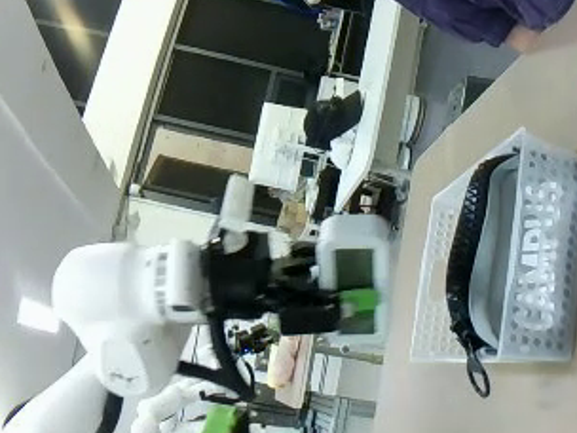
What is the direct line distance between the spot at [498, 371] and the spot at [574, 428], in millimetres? Roughly 194 millimetres.
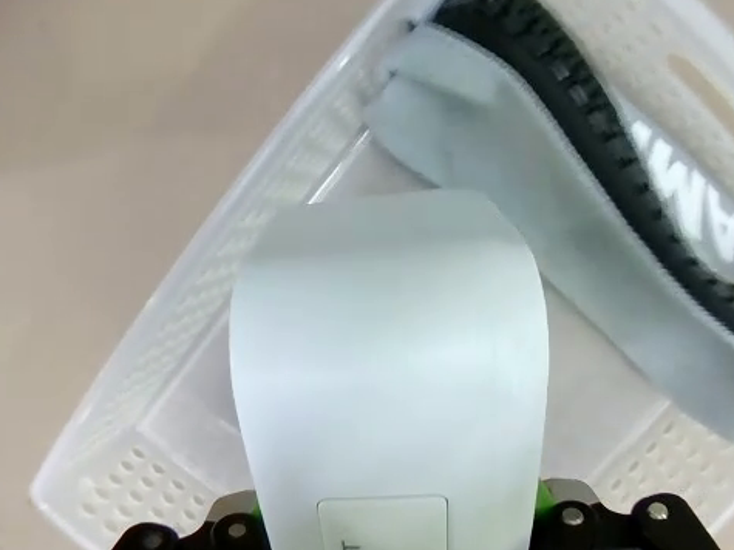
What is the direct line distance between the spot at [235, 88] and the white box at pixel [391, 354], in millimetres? Roughly 193 millimetres.
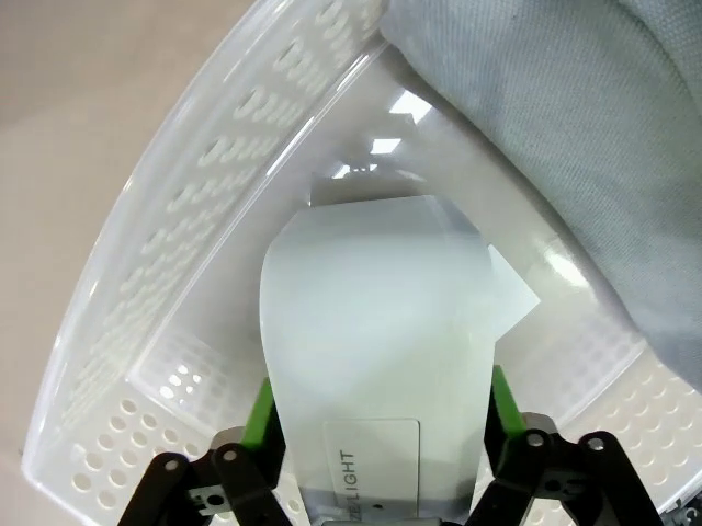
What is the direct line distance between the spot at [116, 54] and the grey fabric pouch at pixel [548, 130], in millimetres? Roughly 157 millimetres.
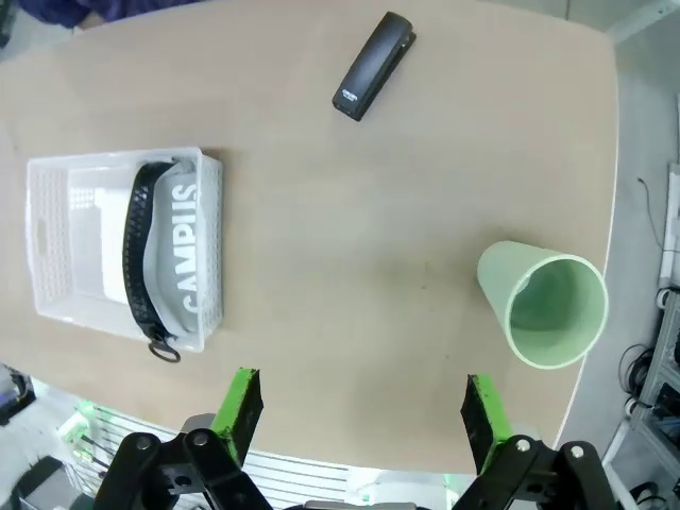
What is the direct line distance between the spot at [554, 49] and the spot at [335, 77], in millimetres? Roughly 257 millimetres.
